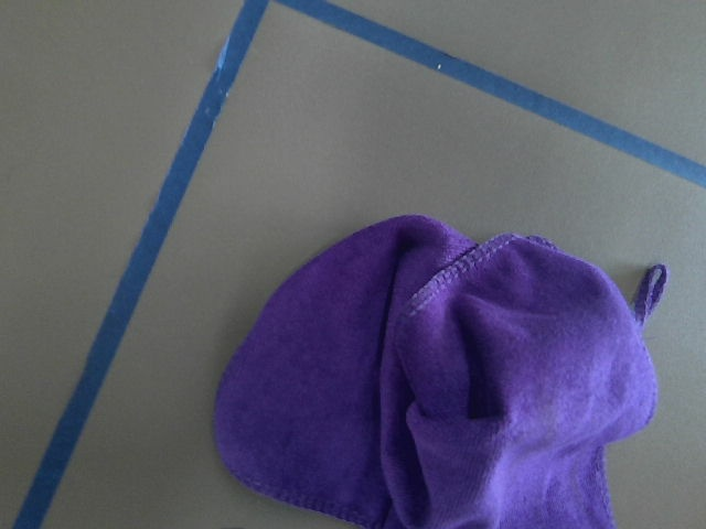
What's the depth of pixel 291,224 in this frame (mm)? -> That's 225 mm.
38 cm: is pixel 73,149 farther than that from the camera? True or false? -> false
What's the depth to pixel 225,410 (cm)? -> The depth is 20.4 cm.
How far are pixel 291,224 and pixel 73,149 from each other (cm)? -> Approximately 9.6 cm.
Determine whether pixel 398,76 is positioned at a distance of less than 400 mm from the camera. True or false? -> true
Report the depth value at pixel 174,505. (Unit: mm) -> 211 mm or so.
